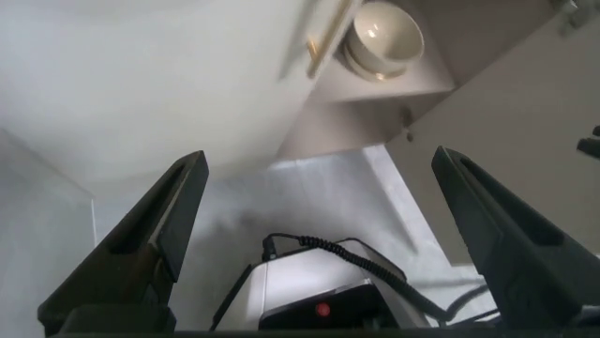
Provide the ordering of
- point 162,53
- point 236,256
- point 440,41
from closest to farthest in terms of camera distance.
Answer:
point 162,53 < point 440,41 < point 236,256

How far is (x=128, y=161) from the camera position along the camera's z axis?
47.1 centimetres

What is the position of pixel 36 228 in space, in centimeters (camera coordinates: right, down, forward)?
(-42.0, 8.6, 49.4)

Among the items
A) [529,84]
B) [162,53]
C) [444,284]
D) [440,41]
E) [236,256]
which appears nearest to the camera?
[162,53]

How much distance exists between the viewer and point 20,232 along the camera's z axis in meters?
0.453

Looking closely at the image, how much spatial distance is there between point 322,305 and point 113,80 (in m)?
0.498

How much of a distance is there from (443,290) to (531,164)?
0.548 m

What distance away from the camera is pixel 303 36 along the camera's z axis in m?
0.316

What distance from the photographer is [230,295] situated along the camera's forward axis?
0.584 m

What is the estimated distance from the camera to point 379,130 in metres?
0.904

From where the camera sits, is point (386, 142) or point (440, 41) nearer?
point (440, 41)

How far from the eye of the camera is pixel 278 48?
323mm

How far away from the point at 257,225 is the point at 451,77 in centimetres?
59.5

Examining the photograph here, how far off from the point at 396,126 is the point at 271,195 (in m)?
0.402

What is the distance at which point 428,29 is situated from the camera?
2.238 feet

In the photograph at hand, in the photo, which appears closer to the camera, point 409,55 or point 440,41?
point 409,55

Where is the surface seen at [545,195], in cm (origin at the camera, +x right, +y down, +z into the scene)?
(46.5, 3.8, 56.0)

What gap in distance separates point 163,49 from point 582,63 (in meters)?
0.579

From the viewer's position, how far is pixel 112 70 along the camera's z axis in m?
0.285

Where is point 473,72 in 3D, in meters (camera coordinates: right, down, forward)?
(0.355, -0.204, 0.601)

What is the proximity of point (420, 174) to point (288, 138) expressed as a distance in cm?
36.8

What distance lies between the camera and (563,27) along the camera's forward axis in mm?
454

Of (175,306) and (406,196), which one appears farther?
(406,196)
